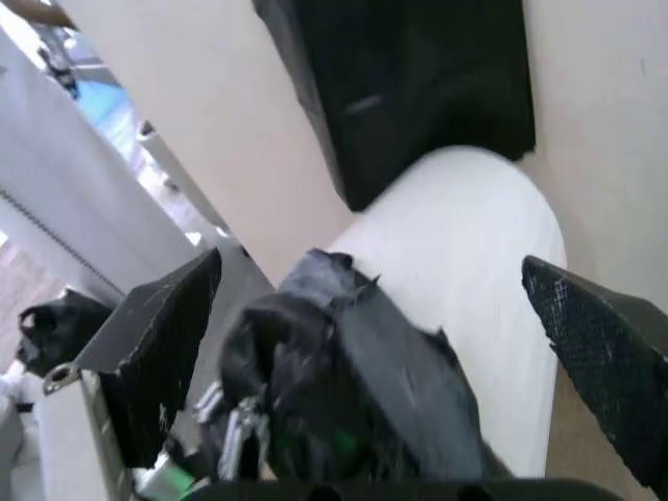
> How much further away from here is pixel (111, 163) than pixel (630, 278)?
Just about 0.630 meters.
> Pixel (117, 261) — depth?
Approximately 1.117 meters.
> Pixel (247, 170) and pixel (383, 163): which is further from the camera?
pixel (247, 170)
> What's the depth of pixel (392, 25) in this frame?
Roughly 0.323 meters.
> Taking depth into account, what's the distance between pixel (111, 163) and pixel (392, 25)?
Best guess: 1.104 meters.
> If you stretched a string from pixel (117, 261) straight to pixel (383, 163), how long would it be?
It comes to 1.039 meters.
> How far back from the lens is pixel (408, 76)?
Close to 0.352 meters.
